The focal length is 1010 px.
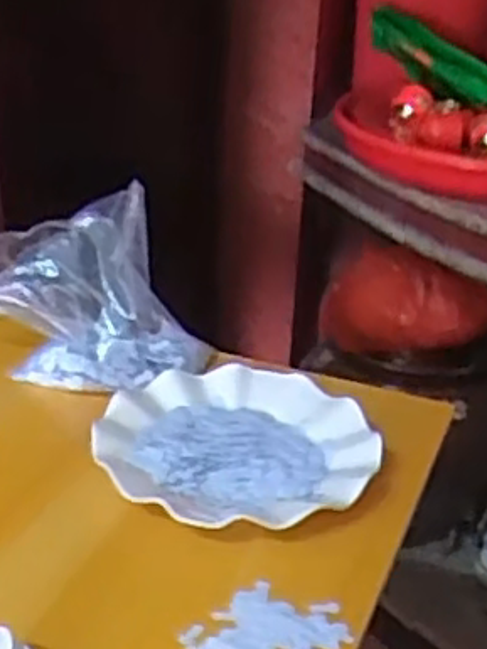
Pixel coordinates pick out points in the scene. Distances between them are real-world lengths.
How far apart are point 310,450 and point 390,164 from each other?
46.0 centimetres

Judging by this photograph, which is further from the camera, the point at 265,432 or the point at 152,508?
the point at 265,432

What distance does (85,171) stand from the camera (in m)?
1.474

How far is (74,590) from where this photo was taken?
55.0cm

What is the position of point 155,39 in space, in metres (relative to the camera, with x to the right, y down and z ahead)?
(-0.102, -0.326, 1.216)

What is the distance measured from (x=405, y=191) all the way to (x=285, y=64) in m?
0.335

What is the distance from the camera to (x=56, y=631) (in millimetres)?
523

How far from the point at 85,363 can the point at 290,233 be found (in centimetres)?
74.9

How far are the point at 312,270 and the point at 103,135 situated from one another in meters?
0.335

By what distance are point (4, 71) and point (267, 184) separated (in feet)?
1.279

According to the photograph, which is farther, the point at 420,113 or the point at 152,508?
the point at 420,113

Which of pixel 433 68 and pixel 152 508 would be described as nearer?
pixel 152 508

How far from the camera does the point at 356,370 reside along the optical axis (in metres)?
1.322

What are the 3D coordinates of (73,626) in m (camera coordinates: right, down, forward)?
(-0.091, 0.161, 0.526)

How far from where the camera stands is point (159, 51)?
1.238 meters

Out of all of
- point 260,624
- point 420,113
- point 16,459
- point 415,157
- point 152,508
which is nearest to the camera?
point 260,624

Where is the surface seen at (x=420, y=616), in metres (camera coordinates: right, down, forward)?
(0.226, 0.371, 1.256)

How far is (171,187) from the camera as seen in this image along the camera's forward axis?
1449 millimetres

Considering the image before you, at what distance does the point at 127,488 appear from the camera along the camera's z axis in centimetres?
61.2

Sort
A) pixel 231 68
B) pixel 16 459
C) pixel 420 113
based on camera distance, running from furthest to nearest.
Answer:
pixel 231 68 > pixel 420 113 > pixel 16 459

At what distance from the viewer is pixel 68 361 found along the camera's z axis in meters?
0.743

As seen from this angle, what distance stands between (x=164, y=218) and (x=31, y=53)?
1.204ft

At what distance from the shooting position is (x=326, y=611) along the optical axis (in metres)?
0.547
